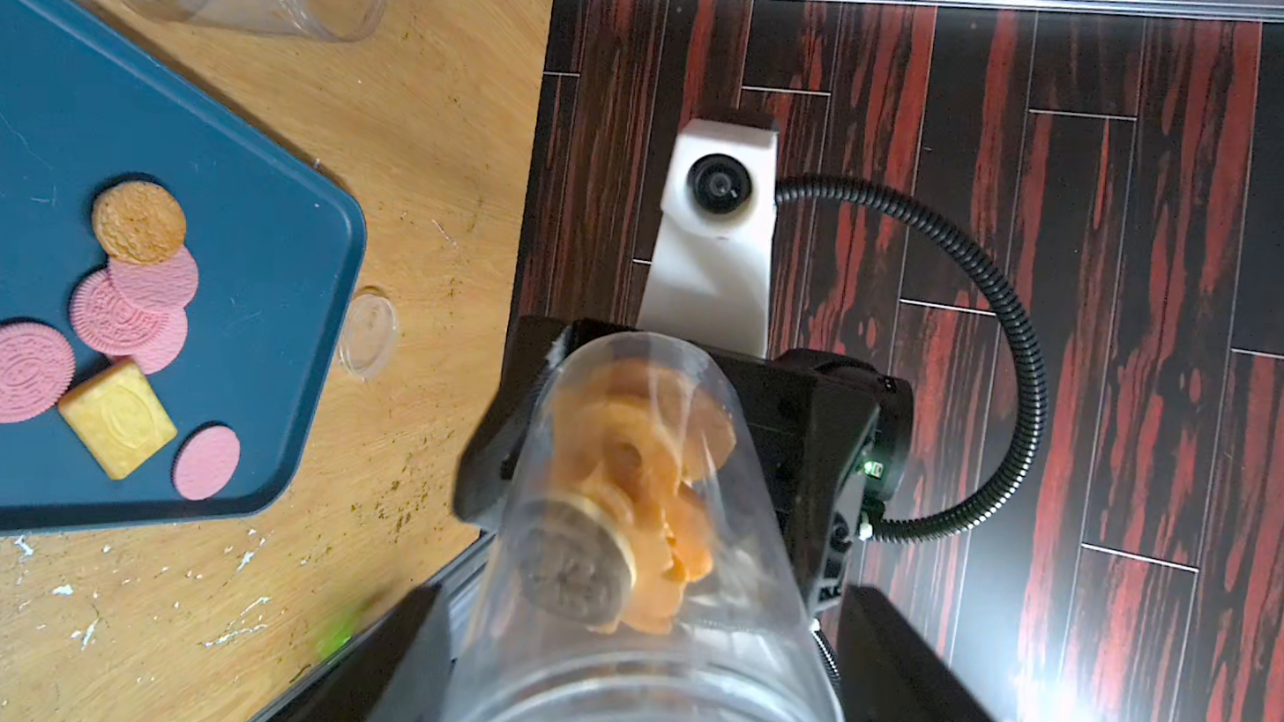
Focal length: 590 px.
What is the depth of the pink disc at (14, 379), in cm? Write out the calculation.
Actual size ≈ 4.3 cm
Edge pixels: (14, 323), (14, 421)
Size in the image = 421 - 323 = 98 px
Depth = focal length × actual size / size in the image = 590 × 4.3 / 98 = 25.9 cm
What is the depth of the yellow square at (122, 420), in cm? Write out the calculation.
Actual size ≈ 5.3 cm
Edge pixels: (90, 379), (150, 455)
Size in the image = √((150 - 90)² + (455 - 379)²) = 97 px
Depth = focal length × actual size / size in the image = 590 × 5.3 / 97 = 32.2 cm
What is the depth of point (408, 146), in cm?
53.9
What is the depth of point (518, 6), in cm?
70.0
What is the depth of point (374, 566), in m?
0.57
